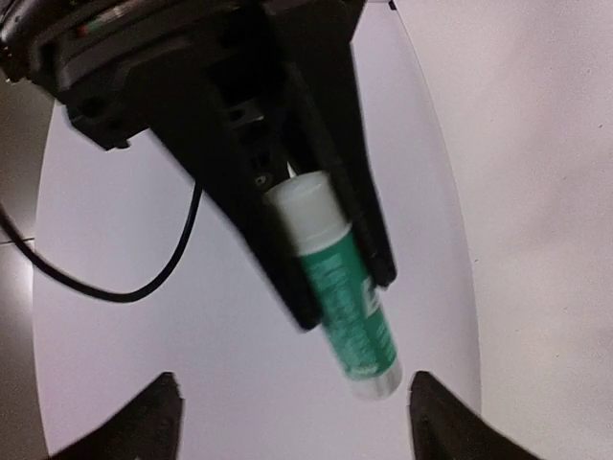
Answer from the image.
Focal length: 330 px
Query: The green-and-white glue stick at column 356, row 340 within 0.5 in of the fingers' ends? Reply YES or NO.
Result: NO
